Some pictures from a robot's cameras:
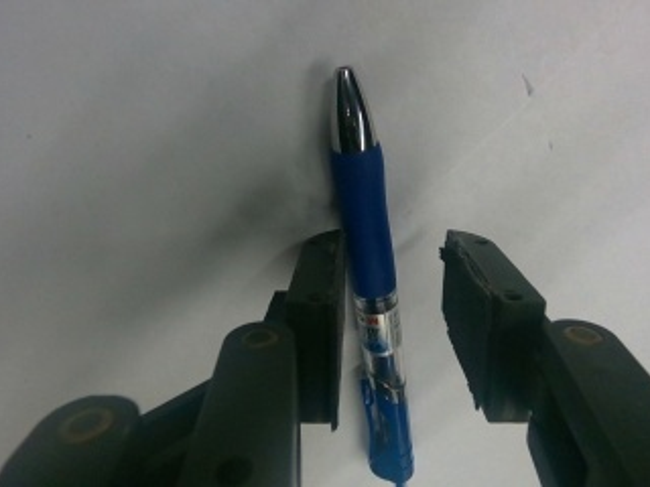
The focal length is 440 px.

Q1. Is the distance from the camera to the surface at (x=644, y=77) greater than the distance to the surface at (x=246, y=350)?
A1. yes

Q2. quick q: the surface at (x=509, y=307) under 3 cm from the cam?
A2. no

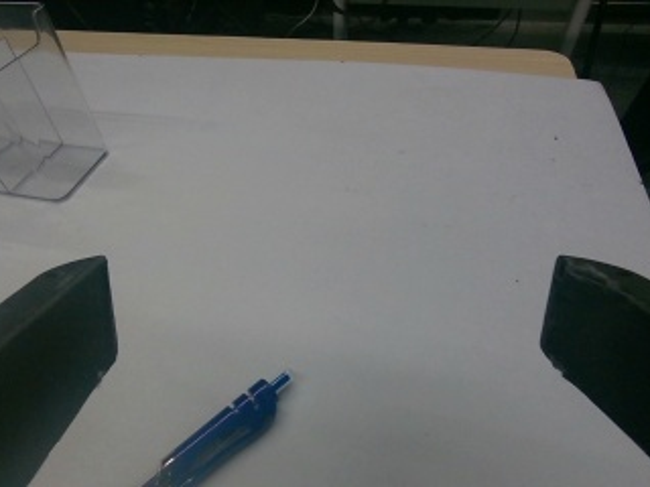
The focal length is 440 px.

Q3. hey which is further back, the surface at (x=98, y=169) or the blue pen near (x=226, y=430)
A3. Seen from the camera, of the surface at (x=98, y=169) and the blue pen near (x=226, y=430) the further one is the surface at (x=98, y=169).

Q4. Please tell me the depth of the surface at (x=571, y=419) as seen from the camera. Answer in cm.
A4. Judging by eye, the surface at (x=571, y=419) is 17.9 cm from the camera.

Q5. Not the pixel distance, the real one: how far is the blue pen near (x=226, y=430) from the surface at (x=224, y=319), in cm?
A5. Going straight from the blue pen near (x=226, y=430) to the surface at (x=224, y=319) covers 5.8 cm.

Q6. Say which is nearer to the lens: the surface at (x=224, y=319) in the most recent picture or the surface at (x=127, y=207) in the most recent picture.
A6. Between the surface at (x=224, y=319) in the most recent picture and the surface at (x=127, y=207) in the most recent picture, the one closer to the camera is the surface at (x=224, y=319) in the most recent picture.

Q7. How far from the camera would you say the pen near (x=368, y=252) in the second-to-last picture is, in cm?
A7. The pen near (x=368, y=252) in the second-to-last picture sits 9.3 cm from the camera.

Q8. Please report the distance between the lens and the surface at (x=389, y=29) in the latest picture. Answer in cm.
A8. The camera sees the surface at (x=389, y=29) in the latest picture at a depth of 188.0 cm.

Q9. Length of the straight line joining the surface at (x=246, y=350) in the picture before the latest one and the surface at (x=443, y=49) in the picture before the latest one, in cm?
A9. A straight line from the surface at (x=246, y=350) in the picture before the latest one to the surface at (x=443, y=49) in the picture before the latest one would be 7.7 cm long.

